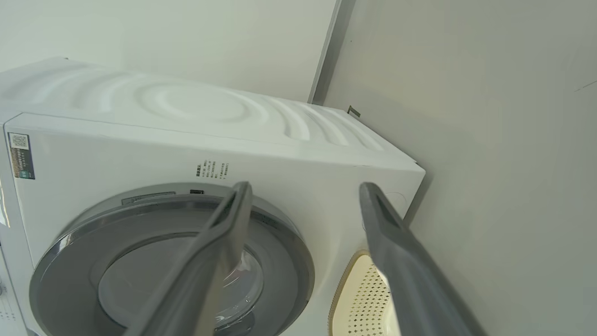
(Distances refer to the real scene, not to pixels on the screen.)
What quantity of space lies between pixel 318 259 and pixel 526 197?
0.35 metres

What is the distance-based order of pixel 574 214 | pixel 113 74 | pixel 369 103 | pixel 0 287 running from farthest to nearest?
pixel 369 103
pixel 113 74
pixel 0 287
pixel 574 214

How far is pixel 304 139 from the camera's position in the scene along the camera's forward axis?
52.5 centimetres

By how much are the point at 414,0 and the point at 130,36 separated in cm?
76.7

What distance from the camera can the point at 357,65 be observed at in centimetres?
87.3

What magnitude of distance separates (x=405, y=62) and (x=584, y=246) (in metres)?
0.49

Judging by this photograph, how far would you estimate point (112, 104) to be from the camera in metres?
0.45

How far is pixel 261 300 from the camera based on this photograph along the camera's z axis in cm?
56.6

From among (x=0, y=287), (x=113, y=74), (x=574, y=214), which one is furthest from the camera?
(x=113, y=74)

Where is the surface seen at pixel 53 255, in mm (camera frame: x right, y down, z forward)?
(-317, 112, 336)

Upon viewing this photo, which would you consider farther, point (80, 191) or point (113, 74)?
point (113, 74)

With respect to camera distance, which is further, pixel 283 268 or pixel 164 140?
pixel 283 268

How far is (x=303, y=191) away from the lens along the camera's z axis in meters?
0.47

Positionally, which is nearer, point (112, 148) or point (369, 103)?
point (112, 148)

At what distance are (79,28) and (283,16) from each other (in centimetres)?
58.5

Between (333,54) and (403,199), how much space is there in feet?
2.35

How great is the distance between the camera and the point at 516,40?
0.41 metres

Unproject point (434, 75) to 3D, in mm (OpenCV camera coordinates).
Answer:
(269, -183, 560)

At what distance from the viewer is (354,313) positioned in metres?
0.60

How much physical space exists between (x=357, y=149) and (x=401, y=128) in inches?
6.81

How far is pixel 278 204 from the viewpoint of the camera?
0.46m

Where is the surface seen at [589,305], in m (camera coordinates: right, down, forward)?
(0.318, 0.149, 0.276)

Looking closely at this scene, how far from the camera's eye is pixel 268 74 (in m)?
0.94
